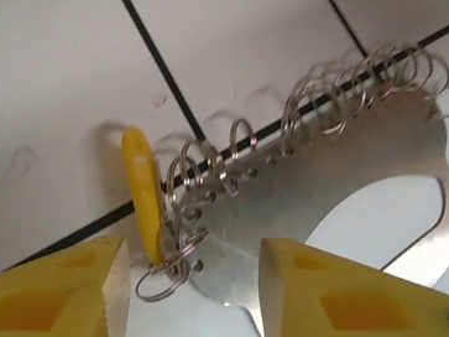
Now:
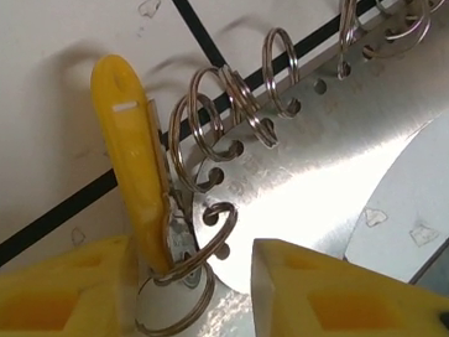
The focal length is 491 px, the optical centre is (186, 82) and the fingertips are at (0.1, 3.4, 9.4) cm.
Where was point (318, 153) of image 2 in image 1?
[269, 206]
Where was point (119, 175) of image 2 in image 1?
[136, 203]
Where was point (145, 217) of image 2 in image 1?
[150, 234]
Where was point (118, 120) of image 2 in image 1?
[136, 167]
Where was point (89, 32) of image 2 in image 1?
[120, 113]
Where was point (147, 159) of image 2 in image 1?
[153, 196]
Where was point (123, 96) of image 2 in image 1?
[140, 152]
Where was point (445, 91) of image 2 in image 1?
[366, 172]
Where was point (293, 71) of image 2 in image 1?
[253, 149]
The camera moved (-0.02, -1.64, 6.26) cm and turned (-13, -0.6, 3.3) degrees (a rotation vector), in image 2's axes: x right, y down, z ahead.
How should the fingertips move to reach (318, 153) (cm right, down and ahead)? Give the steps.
Same point in image 1: (269, 206)
Lens distortion: small
With the camera's turn undone = (269, 206) rotated by (13, 0.6, -3.3) degrees = (275, 87)
Parallax in y = 87 - 153 = -66 px
Pixels from centre = 87 - 82 = 5 px
Depth = (focal length * move down - pixels from centre * move ahead) / parallax = (491 * (-1.64) - 5 * 6.26) / (-66) = (-805.24 - 31.3) / (-66) = -836.54 / (-66) = 12.7 cm
Right of the camera = (x - centre x) * depth / focal length = (318 - 186) * 12.7 / 491 = 3.4 cm
Down from the camera = (y - centre y) * depth / focal length = (153 - 82) * 12.7 / 491 = 1.8 cm
Offset = (right, down, depth) - fingertips = (3.4, 1.8, 12.7) - (0.1, 3.4, 9.4) = (3.3, -1.6, 3.3) cm
Between the fingers? no
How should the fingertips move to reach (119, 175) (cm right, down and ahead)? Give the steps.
Same point in image 1: (136, 203)
Lens distortion: small
With the camera's turn undone = (136, 203) rotated by (13, 0.6, -3.3) degrees = (146, 92)
Parallax in y = 92 - 175 = -83 px
Pixels from centre = 92 - 82 = 10 px
Depth = (focal length * move down - pixels from centre * move ahead) / parallax = (491 * (-1.64) - 10 * 6.26) / (-83) = (-805.24 - 62.6) / (-83) = -867.84 / (-83) = 10.5 cm
Right of the camera = (x - centre x) * depth / focal length = (119 - 186) * 10.5 / 491 = -1.4 cm
Down from the camera = (y - centre y) * depth / focal length = (175 - 82) * 10.5 / 491 = 2.0 cm
Offset = (right, down, depth) - fingertips = (-1.4, 2.0, 10.5) - (0.1, 3.4, 9.4) = (-1.5, -1.4, 1.1) cm
Between the fingers? no
